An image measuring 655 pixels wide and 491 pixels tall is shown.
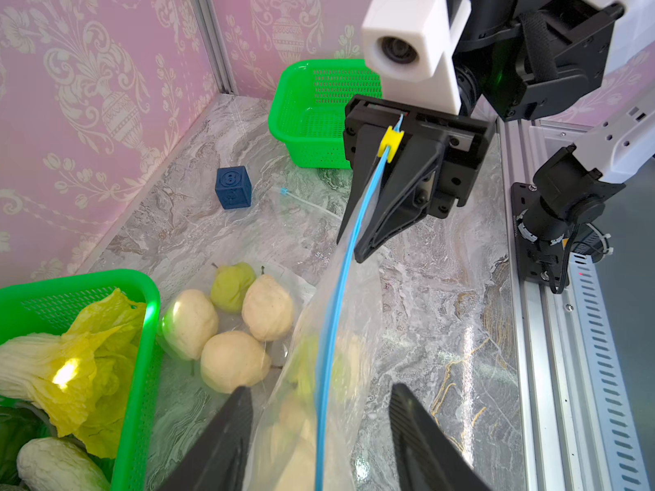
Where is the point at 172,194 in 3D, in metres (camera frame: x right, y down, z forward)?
(-0.322, -0.100, 0.565)

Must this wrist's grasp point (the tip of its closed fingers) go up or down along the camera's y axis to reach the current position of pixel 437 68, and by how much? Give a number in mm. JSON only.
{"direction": "up", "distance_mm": 138}

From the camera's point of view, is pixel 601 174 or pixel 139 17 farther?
pixel 139 17

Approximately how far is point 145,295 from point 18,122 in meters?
0.29

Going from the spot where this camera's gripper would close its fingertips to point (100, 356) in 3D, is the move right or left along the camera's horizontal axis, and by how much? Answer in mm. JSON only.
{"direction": "left", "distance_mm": 264}

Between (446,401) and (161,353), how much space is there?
39.8 centimetres

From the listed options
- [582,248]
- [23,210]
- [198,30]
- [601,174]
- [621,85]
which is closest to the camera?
[601,174]

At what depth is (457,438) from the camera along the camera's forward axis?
352mm

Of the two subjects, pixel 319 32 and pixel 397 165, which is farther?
pixel 319 32

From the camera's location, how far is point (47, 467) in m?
0.30

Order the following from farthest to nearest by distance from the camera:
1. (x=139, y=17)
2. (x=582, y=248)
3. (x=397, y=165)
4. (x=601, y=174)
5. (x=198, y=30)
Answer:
(x=198, y=30)
(x=139, y=17)
(x=582, y=248)
(x=601, y=174)
(x=397, y=165)

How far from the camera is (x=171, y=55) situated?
1.954ft

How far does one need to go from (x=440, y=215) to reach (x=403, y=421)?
0.541 ft

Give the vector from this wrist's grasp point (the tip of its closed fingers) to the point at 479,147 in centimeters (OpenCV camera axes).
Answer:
(9.9, -10.7, 8.0)

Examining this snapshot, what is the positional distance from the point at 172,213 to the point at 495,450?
62.4cm

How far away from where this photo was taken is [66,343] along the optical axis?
0.33m

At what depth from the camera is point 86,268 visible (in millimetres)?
493

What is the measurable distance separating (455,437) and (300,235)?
356 mm

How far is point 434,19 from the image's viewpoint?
0.12 meters

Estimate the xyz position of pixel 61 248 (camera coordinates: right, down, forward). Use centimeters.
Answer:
(-45.8, 0.5, 46.3)

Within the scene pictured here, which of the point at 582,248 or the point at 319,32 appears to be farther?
the point at 319,32

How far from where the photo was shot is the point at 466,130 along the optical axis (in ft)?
0.59

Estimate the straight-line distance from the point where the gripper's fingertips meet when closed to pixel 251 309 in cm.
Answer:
29.4

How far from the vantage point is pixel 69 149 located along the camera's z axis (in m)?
0.44

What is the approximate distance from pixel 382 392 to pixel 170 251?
0.42m

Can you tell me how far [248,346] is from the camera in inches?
13.93

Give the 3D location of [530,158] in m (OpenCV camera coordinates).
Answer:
(0.431, -0.173, 0.591)
